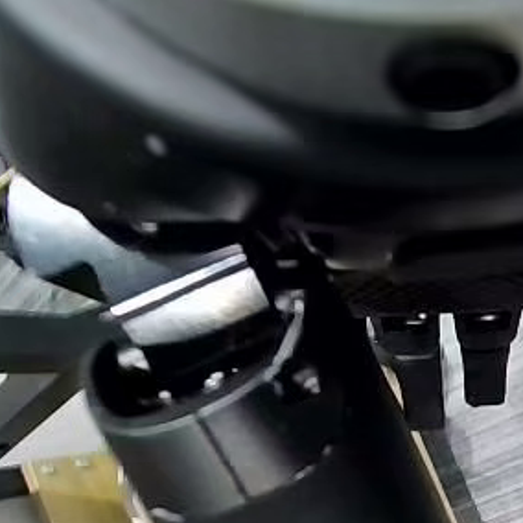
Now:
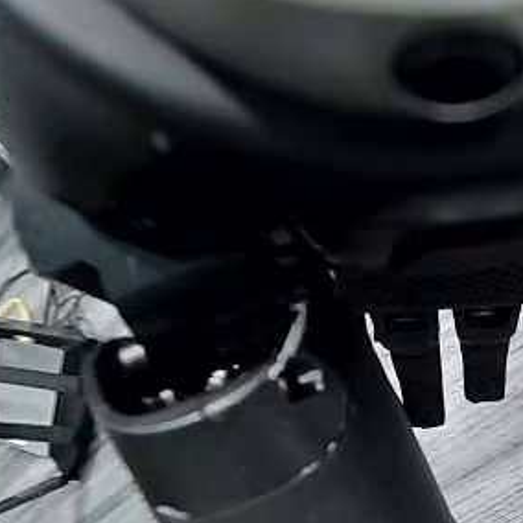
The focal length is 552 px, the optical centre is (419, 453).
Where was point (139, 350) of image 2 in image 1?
on the gripper
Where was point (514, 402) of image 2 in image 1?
out of view
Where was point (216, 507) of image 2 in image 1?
on the gripper
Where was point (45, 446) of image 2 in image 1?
hidden
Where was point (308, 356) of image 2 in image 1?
on the gripper
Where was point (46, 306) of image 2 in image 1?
hidden
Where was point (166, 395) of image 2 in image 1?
on the gripper
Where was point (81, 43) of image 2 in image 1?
on the gripper
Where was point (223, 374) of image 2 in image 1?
on the gripper
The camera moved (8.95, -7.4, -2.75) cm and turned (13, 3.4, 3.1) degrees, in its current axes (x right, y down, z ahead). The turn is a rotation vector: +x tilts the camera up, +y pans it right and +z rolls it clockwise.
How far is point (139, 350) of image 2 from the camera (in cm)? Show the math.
Same point in image 1: it moves with the camera, so can't triangulate
Depth by eye ≈ 7.1 cm
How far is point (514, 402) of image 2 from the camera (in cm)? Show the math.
Same point in image 1: out of view, so can't triangulate
Depth by eye ≈ 63.3 cm
